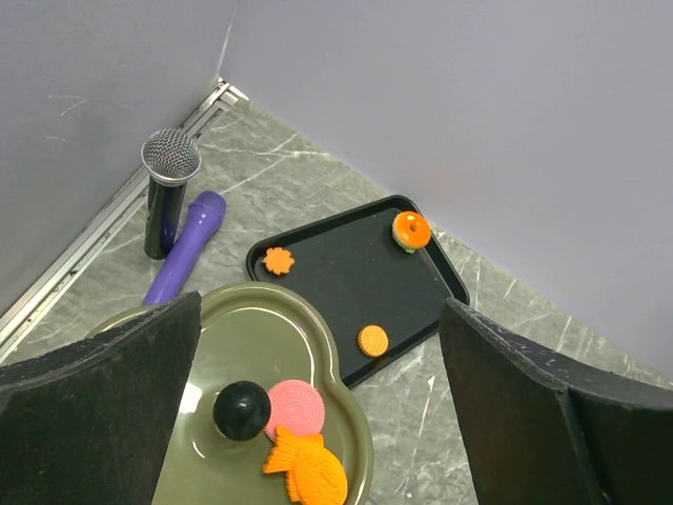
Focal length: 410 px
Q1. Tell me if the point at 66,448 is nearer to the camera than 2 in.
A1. No.

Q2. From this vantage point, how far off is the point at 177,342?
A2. 128 mm.

